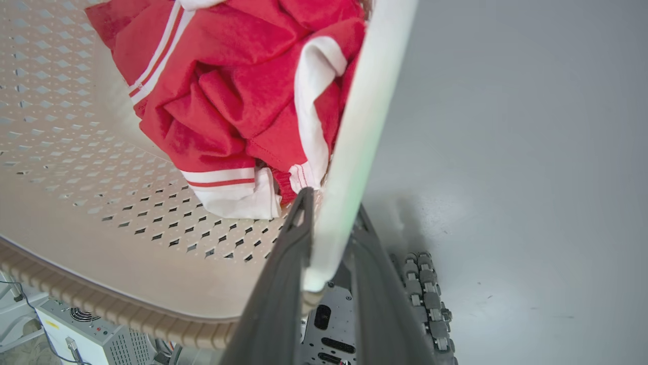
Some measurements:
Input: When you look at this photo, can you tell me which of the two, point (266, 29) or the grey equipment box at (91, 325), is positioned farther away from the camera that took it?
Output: The grey equipment box at (91, 325)
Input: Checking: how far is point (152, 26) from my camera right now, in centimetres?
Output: ~19.3 cm
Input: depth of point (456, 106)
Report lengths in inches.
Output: ~14.2 in
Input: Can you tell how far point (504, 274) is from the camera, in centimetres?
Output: ~43.2 cm
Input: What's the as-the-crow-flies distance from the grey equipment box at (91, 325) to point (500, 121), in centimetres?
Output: ~95.5 cm
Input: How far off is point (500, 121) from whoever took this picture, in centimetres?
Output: ~35.5 cm
